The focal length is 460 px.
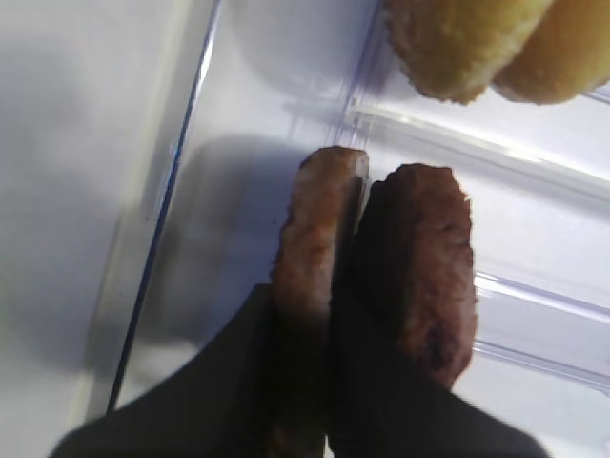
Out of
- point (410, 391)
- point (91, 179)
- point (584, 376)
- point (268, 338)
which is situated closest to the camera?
point (410, 391)

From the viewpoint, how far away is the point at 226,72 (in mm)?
178

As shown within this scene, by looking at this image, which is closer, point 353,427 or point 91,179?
point 353,427

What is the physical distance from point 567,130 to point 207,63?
143 millimetres

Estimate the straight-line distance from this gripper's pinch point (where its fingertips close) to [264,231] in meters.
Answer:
0.070

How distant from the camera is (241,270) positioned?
19.0cm

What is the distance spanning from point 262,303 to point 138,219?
100 millimetres

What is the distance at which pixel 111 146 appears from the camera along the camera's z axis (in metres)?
0.179

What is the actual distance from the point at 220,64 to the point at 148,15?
30 millimetres

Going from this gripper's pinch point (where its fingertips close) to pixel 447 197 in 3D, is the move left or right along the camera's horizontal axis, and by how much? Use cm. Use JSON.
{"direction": "right", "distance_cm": 3.4}

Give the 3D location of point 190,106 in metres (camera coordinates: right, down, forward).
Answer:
(-0.045, -0.041, 0.178)

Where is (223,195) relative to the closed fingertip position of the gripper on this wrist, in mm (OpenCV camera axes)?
(-33, -33, 63)

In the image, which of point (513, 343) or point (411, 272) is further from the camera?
point (513, 343)

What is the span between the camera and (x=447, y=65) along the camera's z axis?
10.0 cm

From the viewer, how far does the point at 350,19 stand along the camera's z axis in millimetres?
176

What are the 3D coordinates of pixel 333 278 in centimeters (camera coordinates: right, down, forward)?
(0.6, 1.5, 10.9)

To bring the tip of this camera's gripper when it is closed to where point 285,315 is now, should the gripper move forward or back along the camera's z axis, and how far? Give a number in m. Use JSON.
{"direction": "back", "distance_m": 0.021}

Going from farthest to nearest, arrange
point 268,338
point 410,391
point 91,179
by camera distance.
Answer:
point 91,179 → point 268,338 → point 410,391

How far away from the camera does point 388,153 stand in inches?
7.27

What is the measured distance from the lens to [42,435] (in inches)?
7.74

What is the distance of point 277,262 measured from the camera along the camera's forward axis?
0.105 metres

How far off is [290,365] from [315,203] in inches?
1.44

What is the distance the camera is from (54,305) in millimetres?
188

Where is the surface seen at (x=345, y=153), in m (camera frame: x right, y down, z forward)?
(0.010, -0.016, 0.118)

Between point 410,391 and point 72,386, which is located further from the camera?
point 72,386

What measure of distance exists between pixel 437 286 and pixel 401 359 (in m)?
0.023

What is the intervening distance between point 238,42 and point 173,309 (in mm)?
109
